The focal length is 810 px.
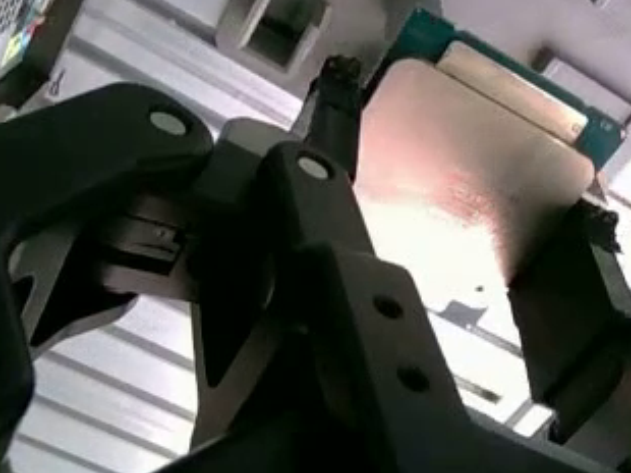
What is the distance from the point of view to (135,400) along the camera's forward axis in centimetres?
54.5

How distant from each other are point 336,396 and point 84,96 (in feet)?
0.17

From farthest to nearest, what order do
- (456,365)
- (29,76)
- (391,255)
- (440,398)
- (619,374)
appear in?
(456,365) → (29,76) → (391,255) → (619,374) → (440,398)

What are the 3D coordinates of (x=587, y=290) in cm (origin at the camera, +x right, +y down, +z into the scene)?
(4.5, 0.9, 13.1)

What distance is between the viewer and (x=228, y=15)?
400 mm

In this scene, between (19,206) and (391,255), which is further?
(391,255)

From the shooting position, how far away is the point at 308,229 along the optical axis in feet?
0.31

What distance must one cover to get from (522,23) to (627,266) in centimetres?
16.5

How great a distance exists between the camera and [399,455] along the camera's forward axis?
0.224 feet

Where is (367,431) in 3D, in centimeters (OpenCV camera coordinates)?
(0.5, 1.7, 7.1)

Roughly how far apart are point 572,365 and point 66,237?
80 mm

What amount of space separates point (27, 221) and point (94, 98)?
27 millimetres

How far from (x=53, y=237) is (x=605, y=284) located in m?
0.08

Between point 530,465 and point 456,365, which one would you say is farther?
point 456,365

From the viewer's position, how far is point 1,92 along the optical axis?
380mm

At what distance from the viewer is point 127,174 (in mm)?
97

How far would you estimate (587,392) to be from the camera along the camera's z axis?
12.3 centimetres

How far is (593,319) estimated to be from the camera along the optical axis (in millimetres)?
126

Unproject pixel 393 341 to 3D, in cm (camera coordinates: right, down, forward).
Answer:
(0.8, 1.1, 8.1)

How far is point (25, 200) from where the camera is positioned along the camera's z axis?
8.5 centimetres

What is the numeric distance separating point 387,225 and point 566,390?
0.04 m

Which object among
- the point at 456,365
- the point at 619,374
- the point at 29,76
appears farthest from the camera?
the point at 456,365

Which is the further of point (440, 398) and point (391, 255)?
point (391, 255)
